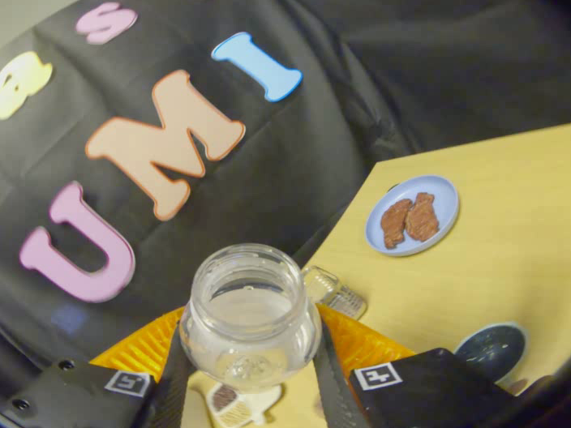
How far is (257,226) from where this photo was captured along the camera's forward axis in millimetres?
704

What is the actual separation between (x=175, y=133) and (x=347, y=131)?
1.861 ft

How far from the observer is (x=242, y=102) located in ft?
2.311

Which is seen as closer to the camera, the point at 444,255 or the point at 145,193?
the point at 444,255

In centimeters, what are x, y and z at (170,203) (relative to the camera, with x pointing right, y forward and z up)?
(-27.7, 60.4, 2.7)

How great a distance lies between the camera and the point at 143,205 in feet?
1.886

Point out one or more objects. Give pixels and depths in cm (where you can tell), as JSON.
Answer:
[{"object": "clear bottle", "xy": [250, 318]}, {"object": "dark round disc", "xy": [491, 348]}, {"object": "yellow tabletop", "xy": [538, 225]}, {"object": "pale blue plate", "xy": [440, 233], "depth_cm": 39.6}, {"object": "small clear vessel", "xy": [335, 292]}]

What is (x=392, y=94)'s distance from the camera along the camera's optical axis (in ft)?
3.240

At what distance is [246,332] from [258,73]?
0.859m

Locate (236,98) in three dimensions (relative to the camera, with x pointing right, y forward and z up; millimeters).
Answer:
(-135, 697, 385)

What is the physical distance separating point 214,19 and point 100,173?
74.5 cm

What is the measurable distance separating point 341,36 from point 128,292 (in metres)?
1.331

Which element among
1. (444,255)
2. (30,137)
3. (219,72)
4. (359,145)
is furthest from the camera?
(359,145)

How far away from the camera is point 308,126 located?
2.620 ft

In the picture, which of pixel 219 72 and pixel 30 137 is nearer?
pixel 30 137

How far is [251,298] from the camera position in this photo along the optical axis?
10.9 centimetres

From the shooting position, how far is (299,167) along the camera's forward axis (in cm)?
77.2

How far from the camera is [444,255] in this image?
38.1cm
